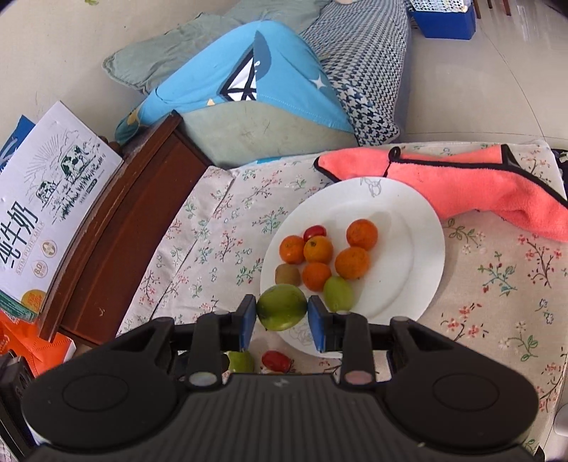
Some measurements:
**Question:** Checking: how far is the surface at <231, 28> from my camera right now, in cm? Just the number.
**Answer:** 75.8

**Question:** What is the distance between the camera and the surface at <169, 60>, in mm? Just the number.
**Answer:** 615

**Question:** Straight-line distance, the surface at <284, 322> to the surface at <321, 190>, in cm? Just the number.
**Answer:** 22.6

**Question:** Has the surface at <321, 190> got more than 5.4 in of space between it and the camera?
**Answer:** Yes.

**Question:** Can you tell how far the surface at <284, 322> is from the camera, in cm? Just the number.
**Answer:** 13.1

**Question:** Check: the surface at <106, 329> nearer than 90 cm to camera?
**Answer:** Yes.

